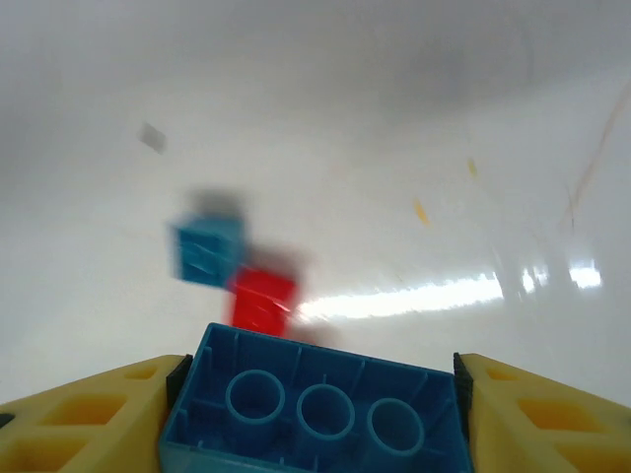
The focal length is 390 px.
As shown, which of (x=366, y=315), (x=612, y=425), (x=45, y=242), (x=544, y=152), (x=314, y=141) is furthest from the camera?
(x=45, y=242)

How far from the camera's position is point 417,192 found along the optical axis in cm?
18.2

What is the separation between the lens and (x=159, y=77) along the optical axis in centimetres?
19.6

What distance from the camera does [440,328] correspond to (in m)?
0.20

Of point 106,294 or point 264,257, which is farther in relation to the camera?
point 106,294

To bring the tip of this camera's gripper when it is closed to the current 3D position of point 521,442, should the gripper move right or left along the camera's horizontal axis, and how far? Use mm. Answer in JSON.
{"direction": "right", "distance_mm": 33}

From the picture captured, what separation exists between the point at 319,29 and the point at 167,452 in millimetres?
166

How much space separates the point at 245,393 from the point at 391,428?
1.25 inches

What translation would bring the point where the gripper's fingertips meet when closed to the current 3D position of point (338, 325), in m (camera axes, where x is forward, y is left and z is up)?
(0.126, -0.013, -0.017)

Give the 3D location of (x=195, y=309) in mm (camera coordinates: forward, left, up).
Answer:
(245, 75, -46)

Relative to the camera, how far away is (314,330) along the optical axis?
22.5cm

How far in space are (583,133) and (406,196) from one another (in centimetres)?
7.5

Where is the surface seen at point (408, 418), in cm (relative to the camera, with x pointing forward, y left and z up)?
(7.8, -1.9, -3.7)

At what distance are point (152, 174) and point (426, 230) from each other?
0.15m

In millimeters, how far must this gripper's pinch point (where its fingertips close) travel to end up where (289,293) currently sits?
110

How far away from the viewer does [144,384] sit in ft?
0.25

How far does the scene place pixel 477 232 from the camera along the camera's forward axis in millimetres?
181

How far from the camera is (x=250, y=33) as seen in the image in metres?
0.18

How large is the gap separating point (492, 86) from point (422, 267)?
0.287ft

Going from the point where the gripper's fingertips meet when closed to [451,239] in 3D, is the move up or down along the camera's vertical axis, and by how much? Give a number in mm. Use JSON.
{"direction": "up", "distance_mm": 32}

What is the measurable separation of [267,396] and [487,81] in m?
0.15

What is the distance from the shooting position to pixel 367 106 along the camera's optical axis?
6.87 inches

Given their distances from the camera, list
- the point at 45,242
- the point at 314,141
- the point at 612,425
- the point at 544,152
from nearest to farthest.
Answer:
the point at 612,425 < the point at 544,152 < the point at 314,141 < the point at 45,242

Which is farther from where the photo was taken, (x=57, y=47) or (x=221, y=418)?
(x=57, y=47)

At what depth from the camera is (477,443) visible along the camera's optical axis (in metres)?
0.08

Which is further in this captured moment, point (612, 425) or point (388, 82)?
point (388, 82)

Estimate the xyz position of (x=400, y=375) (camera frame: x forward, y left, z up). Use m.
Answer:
(0.085, -0.019, -0.031)
